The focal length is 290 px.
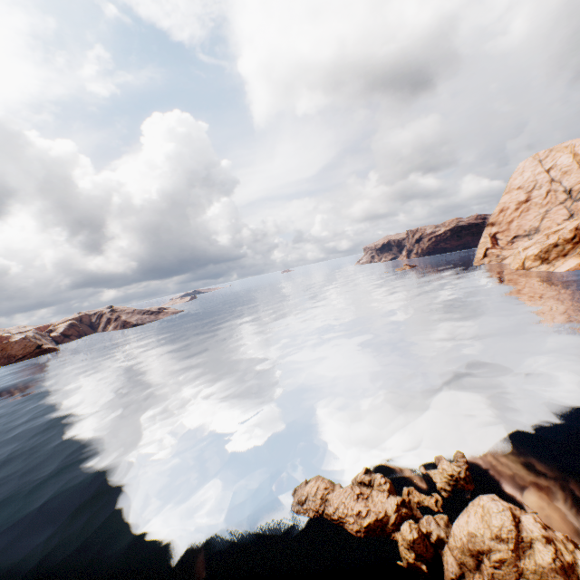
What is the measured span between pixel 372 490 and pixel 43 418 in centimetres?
4261

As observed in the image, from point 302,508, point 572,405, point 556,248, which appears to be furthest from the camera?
point 556,248

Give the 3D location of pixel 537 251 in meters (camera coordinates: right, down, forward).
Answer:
(51.12, -7.94, 59.81)

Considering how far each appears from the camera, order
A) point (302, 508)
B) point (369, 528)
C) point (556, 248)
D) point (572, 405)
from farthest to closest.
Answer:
point (556, 248), point (572, 405), point (302, 508), point (369, 528)

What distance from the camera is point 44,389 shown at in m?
51.2

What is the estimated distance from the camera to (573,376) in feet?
70.0

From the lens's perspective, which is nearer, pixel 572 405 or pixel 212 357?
pixel 572 405

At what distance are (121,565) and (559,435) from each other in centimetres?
2403

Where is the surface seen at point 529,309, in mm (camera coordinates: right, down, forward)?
(30919, 2513, 37406)

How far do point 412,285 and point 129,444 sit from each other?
68342 mm

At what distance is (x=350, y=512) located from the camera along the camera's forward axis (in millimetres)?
13648

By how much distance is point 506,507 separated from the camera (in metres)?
10.2

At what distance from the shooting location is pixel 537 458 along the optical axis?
49.4 feet

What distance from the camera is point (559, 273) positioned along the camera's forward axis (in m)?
52.9

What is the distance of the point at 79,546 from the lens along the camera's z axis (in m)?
15.9

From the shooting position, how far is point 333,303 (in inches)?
2886

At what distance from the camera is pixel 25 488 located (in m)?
22.5

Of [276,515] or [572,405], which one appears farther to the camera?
[572,405]

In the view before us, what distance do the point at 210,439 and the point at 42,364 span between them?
81346mm

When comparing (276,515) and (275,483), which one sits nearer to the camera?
(276,515)

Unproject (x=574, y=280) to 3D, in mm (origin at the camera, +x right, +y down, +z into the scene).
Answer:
(45157, -1512, 46094)

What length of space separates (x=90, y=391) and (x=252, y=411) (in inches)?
1285

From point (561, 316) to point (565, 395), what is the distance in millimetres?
18561
